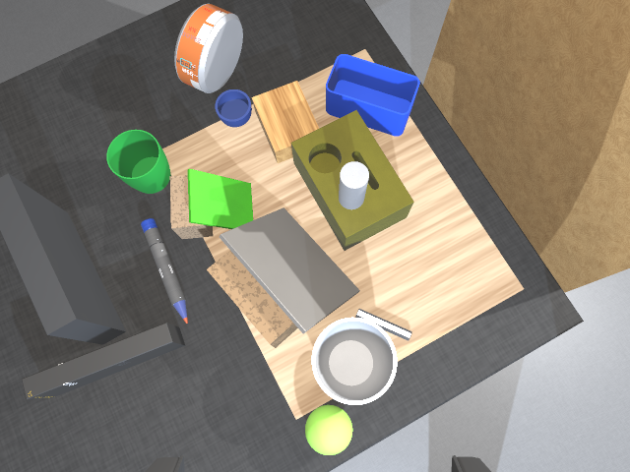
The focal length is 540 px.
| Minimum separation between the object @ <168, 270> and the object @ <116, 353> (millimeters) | 8 millimeters |
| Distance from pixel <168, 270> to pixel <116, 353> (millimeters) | 94 millimeters |
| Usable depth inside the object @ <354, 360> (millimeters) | 59 millimeters |
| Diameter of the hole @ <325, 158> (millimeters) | 32 millimeters |
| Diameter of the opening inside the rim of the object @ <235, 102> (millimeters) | 33 millimeters |
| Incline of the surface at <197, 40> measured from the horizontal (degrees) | 23 degrees |
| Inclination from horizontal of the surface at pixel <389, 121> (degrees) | 90 degrees |
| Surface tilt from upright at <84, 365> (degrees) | 90 degrees |
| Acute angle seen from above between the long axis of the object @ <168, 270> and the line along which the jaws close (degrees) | 66 degrees |
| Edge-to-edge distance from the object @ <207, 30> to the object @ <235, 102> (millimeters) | 7 millimeters |
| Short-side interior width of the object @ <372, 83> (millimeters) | 43 millimeters |
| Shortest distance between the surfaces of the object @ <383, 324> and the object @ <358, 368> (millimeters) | 14 millimeters |
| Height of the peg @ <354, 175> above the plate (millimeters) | 57 millimeters |
